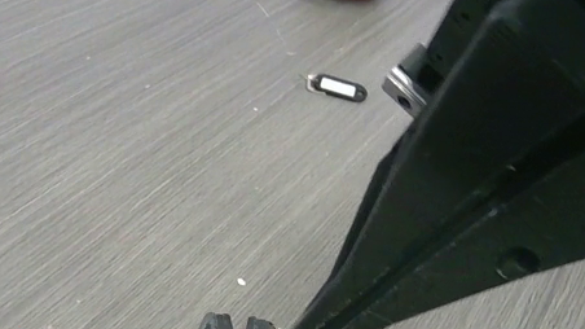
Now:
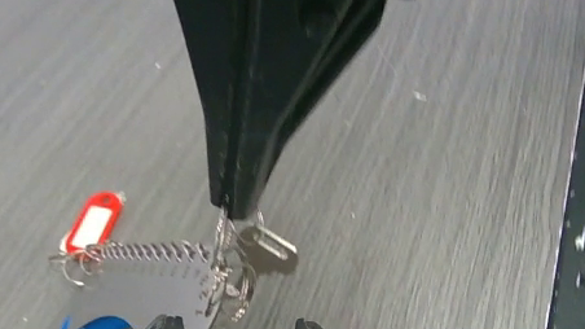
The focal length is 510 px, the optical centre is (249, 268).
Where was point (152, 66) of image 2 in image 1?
[250, 107]
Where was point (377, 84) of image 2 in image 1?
hidden
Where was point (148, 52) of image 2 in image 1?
[249, 93]
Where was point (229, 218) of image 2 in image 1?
moved
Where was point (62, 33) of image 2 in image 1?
[176, 47]
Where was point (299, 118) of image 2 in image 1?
moved
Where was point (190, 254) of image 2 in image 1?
moved
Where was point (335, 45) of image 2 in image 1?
moved
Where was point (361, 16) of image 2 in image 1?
moved
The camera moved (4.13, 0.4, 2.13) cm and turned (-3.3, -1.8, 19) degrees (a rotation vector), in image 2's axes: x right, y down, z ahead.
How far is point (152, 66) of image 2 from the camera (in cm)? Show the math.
In image 1: (250, 107)
Lens distortion: small
Without the rotation = (250, 107) rotated by (3.3, 1.8, -19) degrees = (208, 81)
Disparity in x = 208 − 152 = 56 px
Pixels from centre = 208 − 249 = -41 px
Depth = (focal length × move right − pixels from centre × move ahead) / disparity = (510 × 4.13 − (-41) × 2.13) / 56 = (2106.3 − (-87.33)) / 56 = 2193.63 / 56 = 39.2 cm
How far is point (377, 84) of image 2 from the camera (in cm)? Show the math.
In image 1: hidden, so can't triangulate
Estimated depth ≈ 34.9 cm
